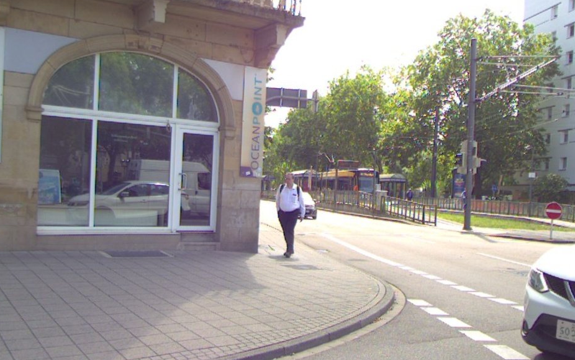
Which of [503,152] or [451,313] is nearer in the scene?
[451,313]

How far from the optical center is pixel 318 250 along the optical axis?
48.6ft

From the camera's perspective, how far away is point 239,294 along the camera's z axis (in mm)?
7890

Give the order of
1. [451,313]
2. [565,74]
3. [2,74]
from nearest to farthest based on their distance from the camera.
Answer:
1. [451,313]
2. [2,74]
3. [565,74]

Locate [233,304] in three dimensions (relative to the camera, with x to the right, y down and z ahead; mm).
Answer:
(-653, 1437, 7292)

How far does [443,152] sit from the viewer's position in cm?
7426

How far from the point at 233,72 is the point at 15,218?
508 centimetres

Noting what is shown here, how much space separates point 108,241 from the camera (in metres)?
11.2

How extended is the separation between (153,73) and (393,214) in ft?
74.3

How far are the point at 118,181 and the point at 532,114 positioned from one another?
65.6 metres

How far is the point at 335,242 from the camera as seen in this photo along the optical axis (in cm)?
1816

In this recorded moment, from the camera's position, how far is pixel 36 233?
10.5 meters

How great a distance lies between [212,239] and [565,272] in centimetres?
777

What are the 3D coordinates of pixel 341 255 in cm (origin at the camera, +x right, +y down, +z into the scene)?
(128, 175, 1473)

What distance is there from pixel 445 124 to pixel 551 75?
12.7 m

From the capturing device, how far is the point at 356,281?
9.62 m

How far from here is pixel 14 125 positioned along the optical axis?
10238mm

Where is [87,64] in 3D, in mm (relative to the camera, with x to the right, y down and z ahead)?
(-3715, -2038, 11146)

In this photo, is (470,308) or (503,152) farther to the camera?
(503,152)

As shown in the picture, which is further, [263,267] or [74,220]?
[74,220]

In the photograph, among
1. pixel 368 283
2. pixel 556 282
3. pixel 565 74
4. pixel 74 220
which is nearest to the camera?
pixel 556 282

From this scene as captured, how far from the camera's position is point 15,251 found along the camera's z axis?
9.76 meters

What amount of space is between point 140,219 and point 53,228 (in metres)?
1.77
